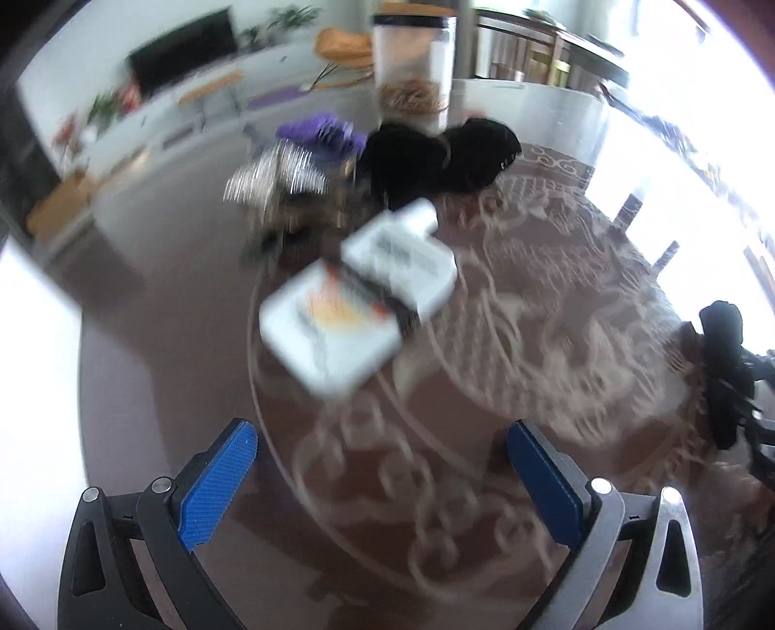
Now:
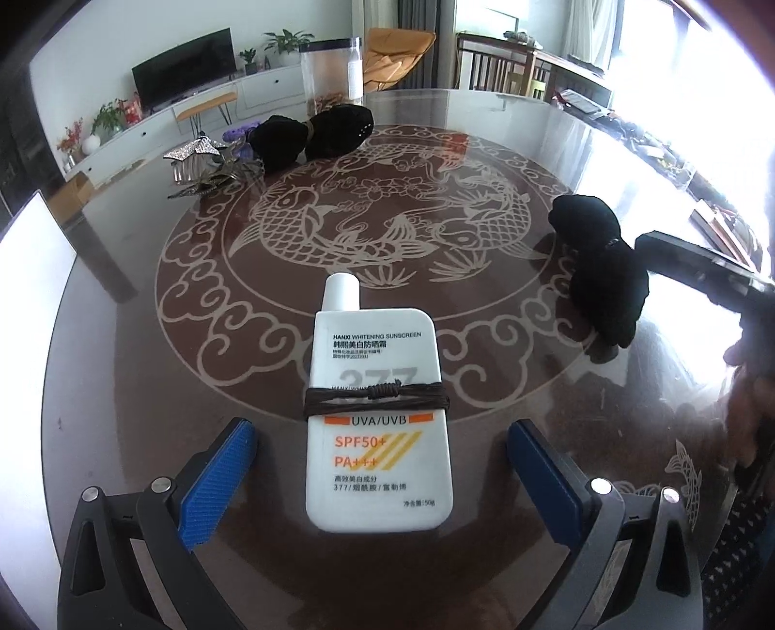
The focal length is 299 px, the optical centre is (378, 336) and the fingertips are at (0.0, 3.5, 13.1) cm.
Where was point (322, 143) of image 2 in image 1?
[463, 172]
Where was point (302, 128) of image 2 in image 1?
[436, 149]
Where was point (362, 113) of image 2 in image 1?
[507, 135]
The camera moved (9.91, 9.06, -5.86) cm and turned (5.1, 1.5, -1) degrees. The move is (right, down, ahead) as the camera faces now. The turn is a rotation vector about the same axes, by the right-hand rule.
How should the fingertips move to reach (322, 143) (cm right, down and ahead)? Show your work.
In image 1: (463, 172)
Lens distortion: too large to triangulate
Estimated depth ≈ 22.8 cm
Right of the camera ≈ -5.1 cm
Down from the camera ≈ -17.6 cm
From the fingertips = (right, down, depth) − fingertips = (-5.1, -17.6, 22.8) − (0.0, 3.5, 13.1) = (-5.1, -21.1, 9.7) cm
Would closing now pinch that exact spot? no
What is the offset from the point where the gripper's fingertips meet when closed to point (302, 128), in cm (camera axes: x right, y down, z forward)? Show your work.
In image 1: (436, 149)
Lens distortion: too large to triangulate
Estimated depth ≈ 21.1 cm
Right of the camera ≈ -6.7 cm
Down from the camera ≈ -18.3 cm
From the fingertips = (right, down, depth) − fingertips = (-6.7, -18.3, 21.1) − (0.0, 3.5, 13.1) = (-6.7, -21.8, 8.0) cm
Would closing now pinch that exact spot? no
